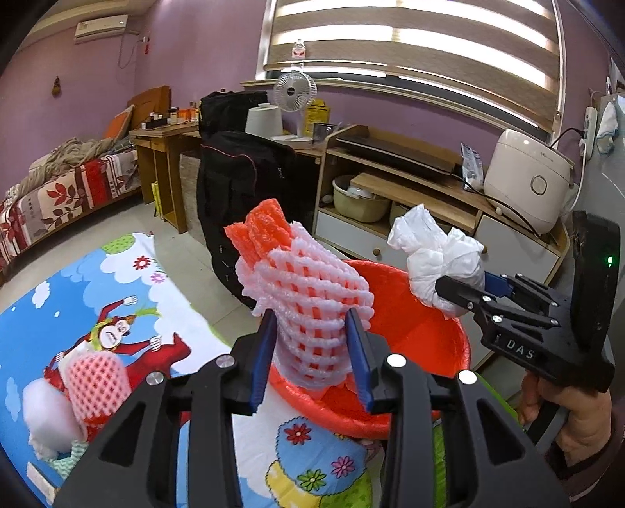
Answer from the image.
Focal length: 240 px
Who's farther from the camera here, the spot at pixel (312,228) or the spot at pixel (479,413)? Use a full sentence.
Between the spot at pixel (479,413) and the spot at pixel (312,228), the one that lies farther from the camera is the spot at pixel (312,228).
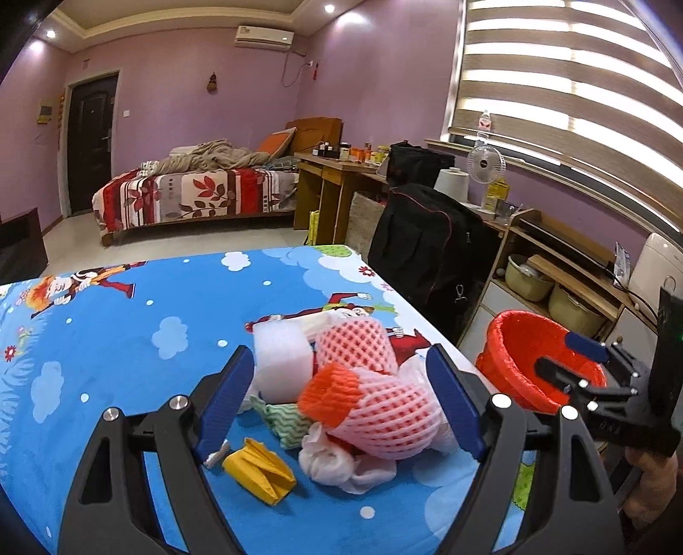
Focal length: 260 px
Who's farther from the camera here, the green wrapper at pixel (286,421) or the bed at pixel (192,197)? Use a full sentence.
Between the bed at pixel (192,197) and the green wrapper at pixel (286,421), the one that lies farther from the camera is the bed.
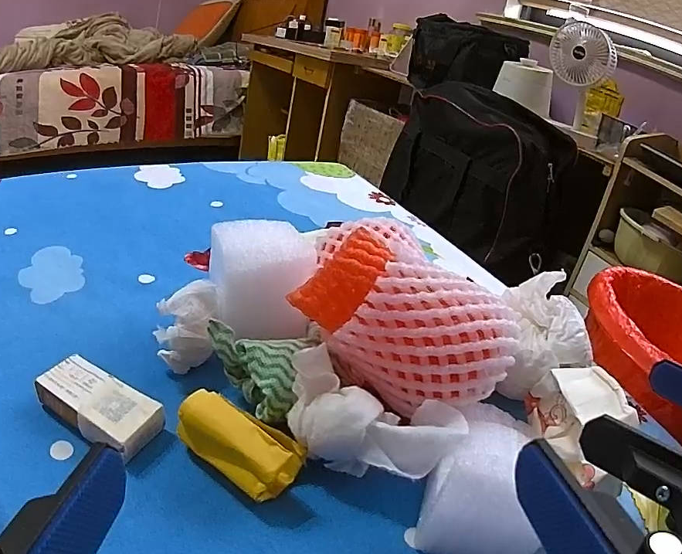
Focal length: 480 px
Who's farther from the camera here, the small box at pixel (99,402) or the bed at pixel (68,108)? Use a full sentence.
Between the bed at pixel (68,108) and the small box at pixel (99,402), the one that lies farther from the camera is the bed.
